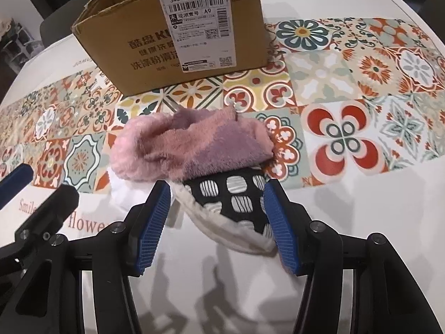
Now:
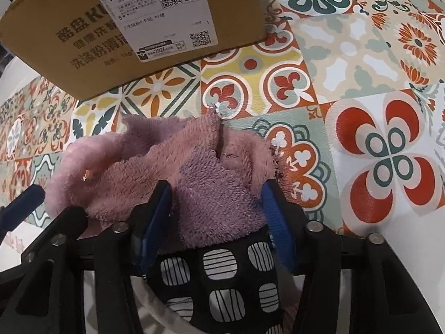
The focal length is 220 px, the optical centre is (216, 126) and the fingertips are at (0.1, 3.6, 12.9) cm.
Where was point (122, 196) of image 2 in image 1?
[171, 150]
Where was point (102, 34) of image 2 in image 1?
[162, 48]
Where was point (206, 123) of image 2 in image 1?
[228, 112]
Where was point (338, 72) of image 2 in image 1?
[312, 88]
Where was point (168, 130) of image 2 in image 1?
[201, 115]
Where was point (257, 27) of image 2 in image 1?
[262, 57]
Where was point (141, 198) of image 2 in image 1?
[186, 151]
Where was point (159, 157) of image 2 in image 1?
[196, 130]
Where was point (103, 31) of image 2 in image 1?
[163, 47]
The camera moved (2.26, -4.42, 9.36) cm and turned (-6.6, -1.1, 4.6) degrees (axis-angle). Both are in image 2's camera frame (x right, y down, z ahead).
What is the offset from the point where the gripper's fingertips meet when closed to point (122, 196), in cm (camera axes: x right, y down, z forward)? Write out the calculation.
In image 1: (171, 150)
Lens distortion: too large to triangulate
Estimated depth ≈ 12.8 cm
Right of the camera ≈ -6.1 cm
Down from the camera ≈ 4.5 cm
From the fingertips = (right, down, depth) − fingertips = (-6.1, 4.5, 12.8) − (0.1, 3.6, 12.9) = (-6.2, 0.9, -0.1) cm
Would the fingertips close on that exact spot? no
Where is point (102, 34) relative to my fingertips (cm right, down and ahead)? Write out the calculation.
In image 1: (162, 48)
Lens distortion: too large to triangulate
Estimated depth ≈ 15.1 cm
Right of the camera ≈ -9.3 cm
Down from the camera ≈ -7.6 cm
From the fingertips = (right, down, depth) − fingertips = (-9.3, -7.6, 15.1) − (0.1, 3.6, 12.9) = (-9.4, -11.2, 2.2) cm
Would the fingertips close on that exact spot? no
